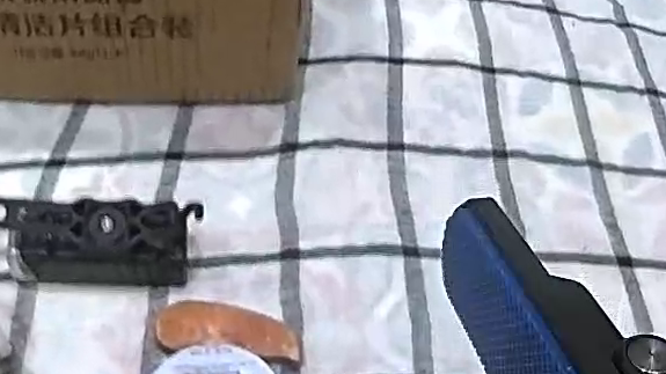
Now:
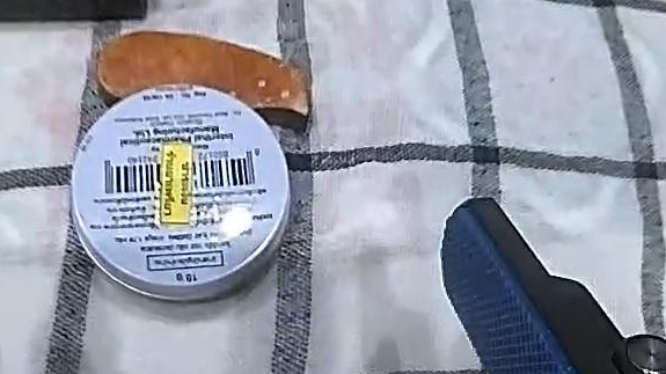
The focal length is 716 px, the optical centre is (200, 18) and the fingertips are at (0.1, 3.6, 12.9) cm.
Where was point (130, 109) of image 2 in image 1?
[181, 359]
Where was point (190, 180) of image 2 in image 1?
out of view
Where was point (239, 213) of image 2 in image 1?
out of view
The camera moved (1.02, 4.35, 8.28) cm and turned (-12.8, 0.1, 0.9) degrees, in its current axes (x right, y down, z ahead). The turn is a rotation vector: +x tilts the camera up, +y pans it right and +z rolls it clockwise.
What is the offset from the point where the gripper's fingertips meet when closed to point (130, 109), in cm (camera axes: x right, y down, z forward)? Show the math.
In image 1: (181, 359)
Lens distortion: too large to triangulate
Depth by eye: about 16.3 cm
Right of the camera = (x - centre x) * depth / focal length = (130 - 200) * 16.3 / 716 = -1.6 cm
Down from the camera = (y - centre y) * depth / focal length = (109 - 18) * 16.3 / 716 = 2.1 cm
Offset = (right, down, depth) - fingertips = (-1.6, 2.1, 16.3) - (0.1, 3.6, 12.9) = (-1.7, -1.5, 3.4) cm
Between the fingers? no
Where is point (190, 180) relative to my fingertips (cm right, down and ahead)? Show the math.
In image 1: out of view, so can't triangulate
Depth by eye: about 15.3 cm
Right of the camera = (x - centre x) * depth / focal length = (190 - 200) * 15.3 / 716 = -0.2 cm
Down from the camera = (y - centre y) * depth / focal length = (180 - 18) * 15.3 / 716 = 3.5 cm
Offset = (right, down, depth) - fingertips = (-0.2, 3.5, 15.3) - (0.1, 3.6, 12.9) = (-0.3, -0.1, 2.4) cm
Between the fingers? no
